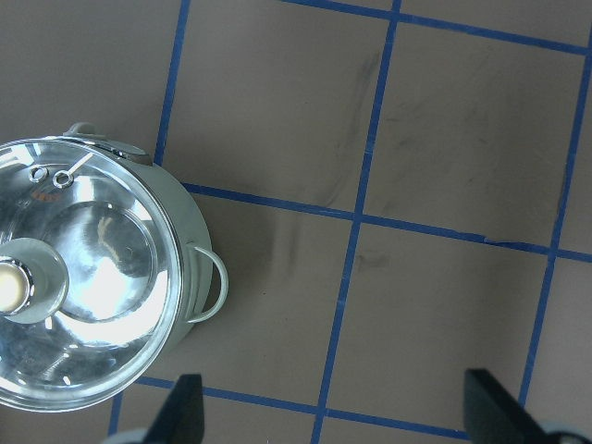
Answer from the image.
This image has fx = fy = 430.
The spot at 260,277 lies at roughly 51.1 cm from the camera.
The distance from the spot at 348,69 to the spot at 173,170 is 23.7 cm.
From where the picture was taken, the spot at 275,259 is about 51.0 cm away.
